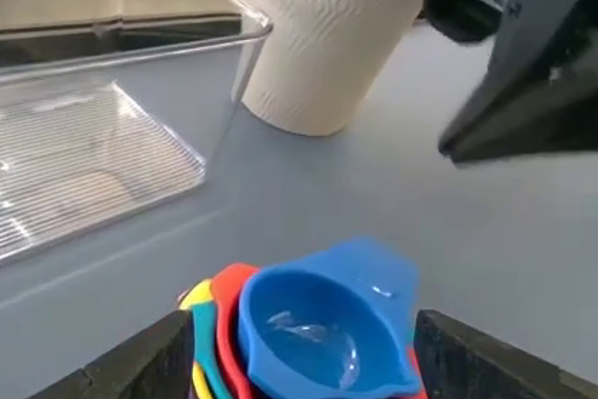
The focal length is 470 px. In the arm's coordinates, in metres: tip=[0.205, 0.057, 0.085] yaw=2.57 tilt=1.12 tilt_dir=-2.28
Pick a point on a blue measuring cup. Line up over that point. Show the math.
Blue measuring cup: at (325, 303)
Going straight down, the gripper lands at: (286, 363)
Offset right in the image ≈ 0.019 m
Offset up in the image ≈ 0.030 m
Image right, in the arm's axes = (cos(yaw), sin(yaw)) = (cos(2.57), sin(2.57)) = (-0.841, 0.541)
Image up, in the arm's axes = (-sin(yaw), cos(yaw)) = (-0.541, -0.841)
Move = offset right · image right + offset up · image up = 0.019 · (-0.841, 0.541) + 0.030 · (-0.541, -0.841) = (-0.032, -0.015) m
Goal = tip + move = (0.205, 0.057) + (-0.032, -0.015) = (0.173, 0.042) m
Length of the move = √((-0.032)² + (-0.015)²) = 0.035 m
Lined up already (within 0.02 m)? 0.035 ≥ 0.02, so no
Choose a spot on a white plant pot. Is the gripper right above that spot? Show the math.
White plant pot: at (341, 25)
Going straight down, the gripper lands at: (286, 363)
Offset right in the image ≈ 0.035 m
Offset up in the image ≈ 0.212 m
Image right, in the arm's axes = (cos(yaw), sin(yaw)) = (cos(2.57), sin(2.57)) = (-0.841, 0.541)
Image up, in the arm's axes = (-sin(yaw), cos(yaw)) = (-0.541, -0.841)
Move = offset right · image right + offset up · image up = 0.035 · (-0.841, 0.541) + 0.212 · (-0.541, -0.841) = (-0.144, -0.159) m
Goal = tip + move = (0.205, 0.057) + (-0.144, -0.159) = (0.061, -0.102) m
Length of the move = √((-0.144)² + (-0.159)²) = 0.215 m
Lined up (within 0.02 m)? 0.215 ≥ 0.02, so no
